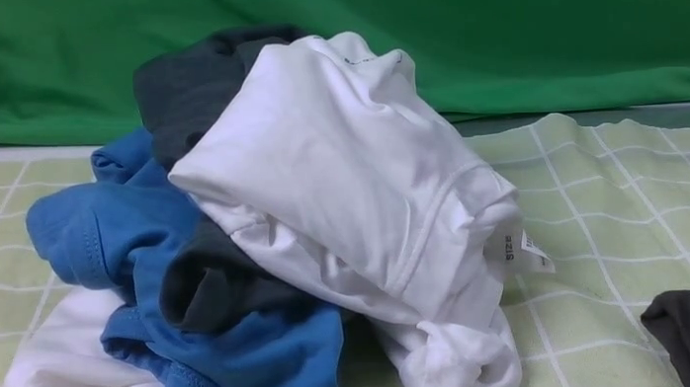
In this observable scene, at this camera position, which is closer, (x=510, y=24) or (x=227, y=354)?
(x=227, y=354)

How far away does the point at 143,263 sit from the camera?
1.158 ft

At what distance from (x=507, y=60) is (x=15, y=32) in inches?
14.52

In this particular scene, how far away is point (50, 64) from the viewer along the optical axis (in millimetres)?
685

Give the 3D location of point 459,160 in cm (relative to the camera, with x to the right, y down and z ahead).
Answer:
(5.4, -1.6, 42.0)

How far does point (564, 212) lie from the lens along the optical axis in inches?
20.37

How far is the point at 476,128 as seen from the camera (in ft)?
2.088

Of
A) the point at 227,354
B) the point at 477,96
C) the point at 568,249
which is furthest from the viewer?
the point at 477,96

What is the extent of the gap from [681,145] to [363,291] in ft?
1.067

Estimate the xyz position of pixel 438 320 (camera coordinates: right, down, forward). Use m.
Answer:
(0.039, 0.053, 0.370)

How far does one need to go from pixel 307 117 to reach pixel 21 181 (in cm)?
28.2

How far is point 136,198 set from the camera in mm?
396

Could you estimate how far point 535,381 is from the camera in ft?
1.249

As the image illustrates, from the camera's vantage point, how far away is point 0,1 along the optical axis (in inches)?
26.38

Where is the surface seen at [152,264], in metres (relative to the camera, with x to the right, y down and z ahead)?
(-0.075, 0.028, 0.351)

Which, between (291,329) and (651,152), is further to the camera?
(651,152)

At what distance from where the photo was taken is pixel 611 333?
40.6cm

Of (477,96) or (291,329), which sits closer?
(291,329)

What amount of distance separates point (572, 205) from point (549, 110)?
14.8 centimetres

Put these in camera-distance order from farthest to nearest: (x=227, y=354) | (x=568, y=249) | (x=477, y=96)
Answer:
1. (x=477, y=96)
2. (x=568, y=249)
3. (x=227, y=354)

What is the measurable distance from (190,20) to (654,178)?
34.9 cm

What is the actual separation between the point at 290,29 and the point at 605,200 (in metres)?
0.214

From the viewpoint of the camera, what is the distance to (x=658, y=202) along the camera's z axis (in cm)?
52.0
